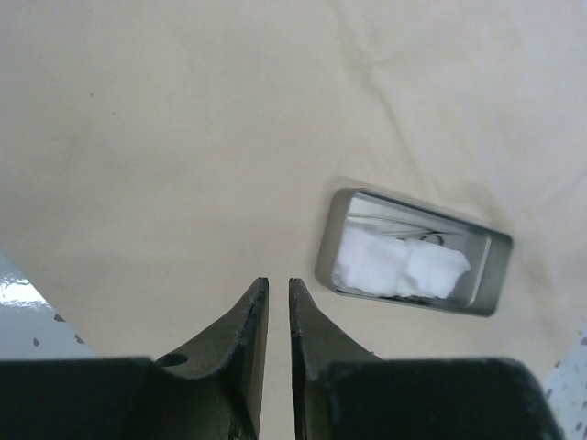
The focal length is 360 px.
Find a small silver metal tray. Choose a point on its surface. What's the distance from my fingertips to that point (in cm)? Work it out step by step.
Where the fingertips would meet: pixel (279, 282), depth ≈ 14.8 cm
Small silver metal tray: pixel (486, 247), depth ≈ 38.4 cm
Ahead = object depth − fingertip depth = 38.4 − 14.8 = 23.6 cm
Right of the fingertips ≈ 21.0 cm
Down from the fingertips ≈ 0.2 cm
Total distance = √(ahead² + right² + down²) = √(23.6² + 21.0² + 0.2²) = 31.6 cm
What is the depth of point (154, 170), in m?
0.245
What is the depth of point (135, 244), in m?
0.244
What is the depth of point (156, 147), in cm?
24.4
